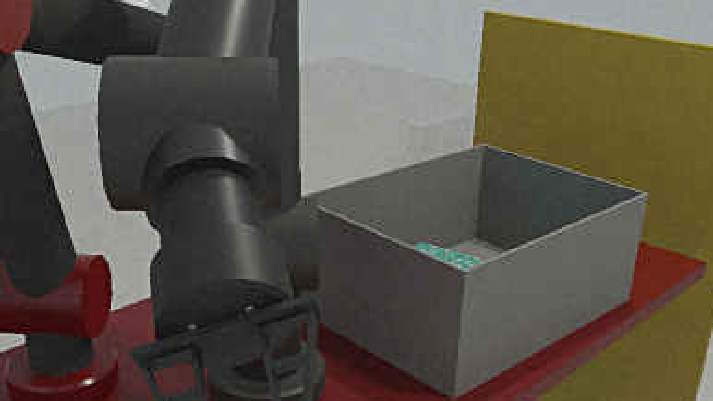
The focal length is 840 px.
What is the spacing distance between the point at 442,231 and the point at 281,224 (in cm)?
53.1

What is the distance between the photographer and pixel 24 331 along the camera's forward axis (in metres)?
0.937

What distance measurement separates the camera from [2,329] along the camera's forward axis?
0.938m

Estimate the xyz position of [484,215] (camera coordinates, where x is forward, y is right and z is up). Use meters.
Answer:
(1.419, 0.218, -0.027)

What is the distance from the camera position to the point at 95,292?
3.110 ft

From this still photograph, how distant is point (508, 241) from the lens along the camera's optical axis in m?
1.392

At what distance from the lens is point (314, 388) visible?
963 mm

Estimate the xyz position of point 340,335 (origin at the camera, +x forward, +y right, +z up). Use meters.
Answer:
(1.129, -0.021, -0.184)

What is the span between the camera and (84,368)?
3.191 feet

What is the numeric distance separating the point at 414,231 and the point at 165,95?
81.0cm

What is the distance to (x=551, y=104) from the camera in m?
1.591

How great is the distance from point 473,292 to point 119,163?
1.684ft

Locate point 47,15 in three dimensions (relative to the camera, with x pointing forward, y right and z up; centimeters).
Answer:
(79.7, -28.6, 17.0)

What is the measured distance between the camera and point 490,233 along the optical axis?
1.419 metres

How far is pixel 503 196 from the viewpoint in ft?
4.529
